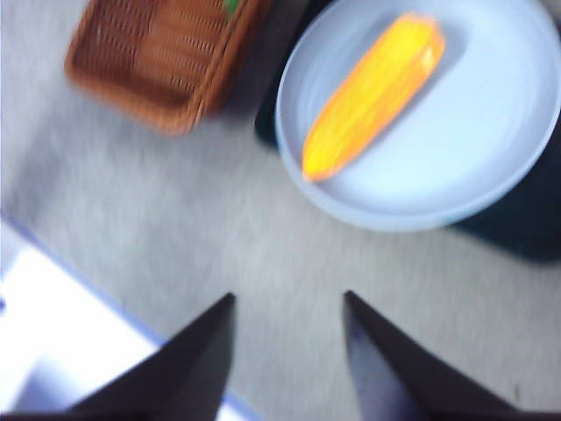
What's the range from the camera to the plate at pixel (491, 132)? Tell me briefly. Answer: Maybe 28.0 cm.
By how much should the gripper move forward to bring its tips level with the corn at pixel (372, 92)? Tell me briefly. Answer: The corn at pixel (372, 92): 18.1 cm.
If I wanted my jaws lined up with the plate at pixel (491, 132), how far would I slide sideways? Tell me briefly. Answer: For the plate at pixel (491, 132): 14.3 cm right.
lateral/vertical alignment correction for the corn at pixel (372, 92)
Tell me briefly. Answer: Go 5.9 cm right and 4.8 cm up.
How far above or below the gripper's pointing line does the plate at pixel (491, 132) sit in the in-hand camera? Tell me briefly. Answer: A correction of 2.2 cm up.
